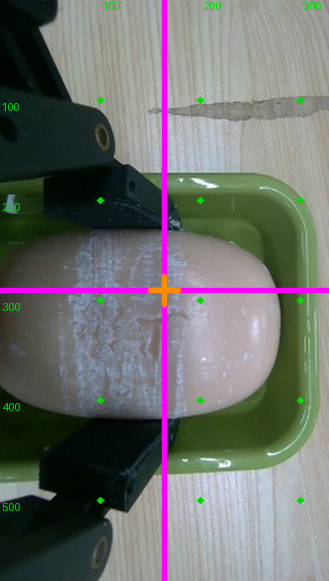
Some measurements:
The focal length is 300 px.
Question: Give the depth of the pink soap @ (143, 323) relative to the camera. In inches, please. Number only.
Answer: 2.9

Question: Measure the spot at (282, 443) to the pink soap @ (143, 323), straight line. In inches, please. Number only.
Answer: 2.2

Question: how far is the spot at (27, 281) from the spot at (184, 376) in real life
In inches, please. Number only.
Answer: 1.9

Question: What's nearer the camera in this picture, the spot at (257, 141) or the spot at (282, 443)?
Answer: spot at (282, 443)

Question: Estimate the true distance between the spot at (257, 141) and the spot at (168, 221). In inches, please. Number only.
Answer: 3.0

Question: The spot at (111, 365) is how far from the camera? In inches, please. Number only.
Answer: 3.0

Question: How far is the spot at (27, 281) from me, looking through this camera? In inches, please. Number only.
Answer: 3.1

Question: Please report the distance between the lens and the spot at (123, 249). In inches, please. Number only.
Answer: 3.1

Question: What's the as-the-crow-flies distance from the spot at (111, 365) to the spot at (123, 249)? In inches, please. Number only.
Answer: 1.2

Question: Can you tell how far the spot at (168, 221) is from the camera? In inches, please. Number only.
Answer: 3.4

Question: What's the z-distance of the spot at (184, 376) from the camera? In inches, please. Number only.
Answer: 3.0

